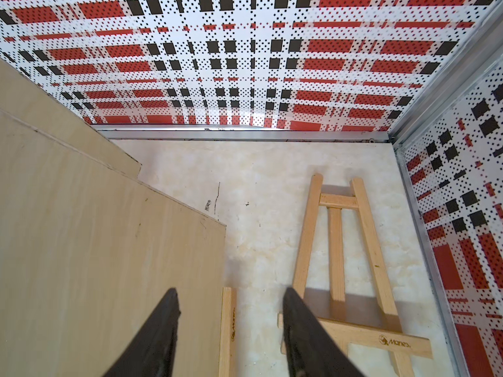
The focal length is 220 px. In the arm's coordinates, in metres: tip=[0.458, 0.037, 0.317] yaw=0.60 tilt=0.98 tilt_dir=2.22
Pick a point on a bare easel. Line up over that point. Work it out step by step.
Bare easel: pixel (338, 256)
Going straight down, the gripper lands at: (240, 310)
Offset right in the image ≈ 0.167 m
Offset up in the image ≈ 0.076 m
Image right, in the arm's axes = (cos(yaw), sin(yaw)) = (cos(0.60), sin(0.60)) = (0.825, 0.565)
Image up, in the arm's axes = (-sin(yaw), cos(yaw)) = (-0.565, 0.825)
Move = offset right × image right + offset up × image up = 0.167 × (0.825, 0.565) + 0.076 × (-0.565, 0.825) = (0.095, 0.157) m
Target = tip + move = (0.458, 0.037) + (0.095, 0.157) = (0.553, 0.194) m
Distance to move = √(0.095² + 0.157²) = 0.184 m
Lined up already (within 0.02 m)? 0.184 ≥ 0.02, so no
